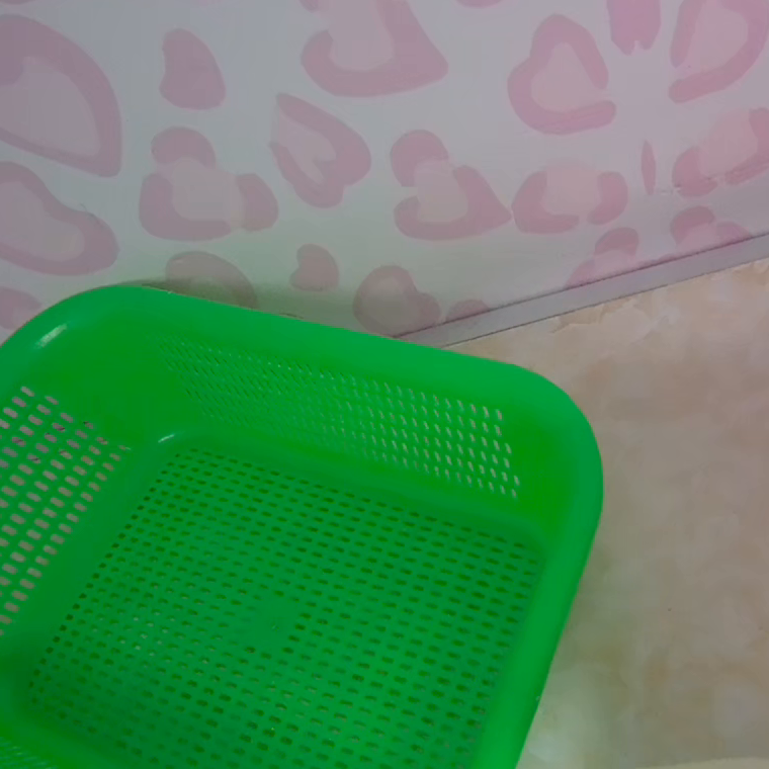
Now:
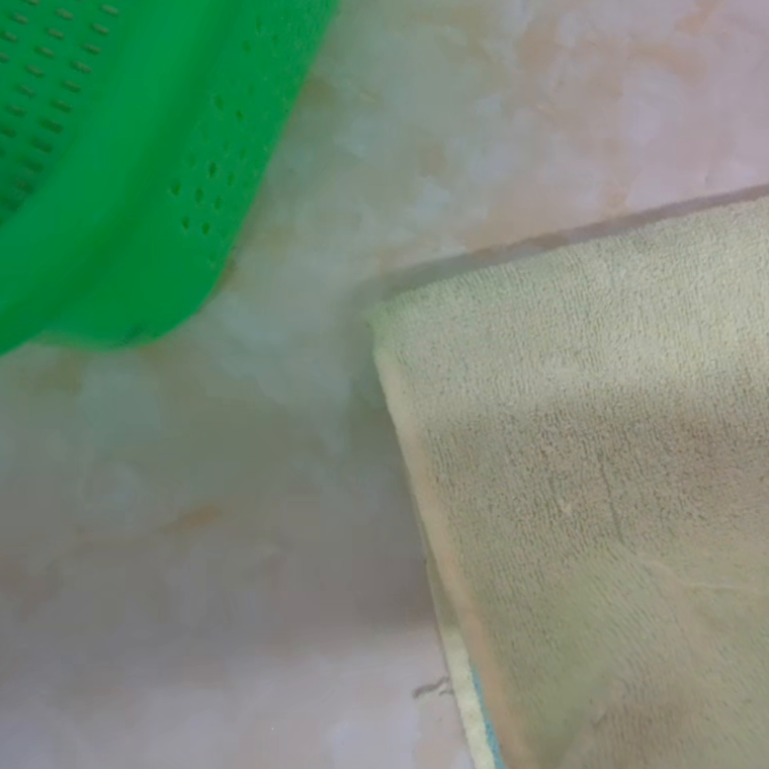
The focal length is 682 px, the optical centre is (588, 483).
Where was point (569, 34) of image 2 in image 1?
[676, 660]
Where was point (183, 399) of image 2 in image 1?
out of view
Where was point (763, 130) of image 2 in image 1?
out of view
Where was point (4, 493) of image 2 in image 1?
out of view
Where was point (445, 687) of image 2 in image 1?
out of view
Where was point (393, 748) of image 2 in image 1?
out of view
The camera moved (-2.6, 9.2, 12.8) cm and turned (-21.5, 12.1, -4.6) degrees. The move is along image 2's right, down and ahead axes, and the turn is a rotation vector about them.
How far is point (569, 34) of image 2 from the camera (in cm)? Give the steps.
Match in image 1: (676, 660)
Lens distortion: small, but non-square pixels can throw off triangulation
Depth: about 22.8 cm
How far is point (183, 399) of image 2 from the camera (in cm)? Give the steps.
Match in image 1: out of view, so can't triangulate
Depth: about 20.8 cm
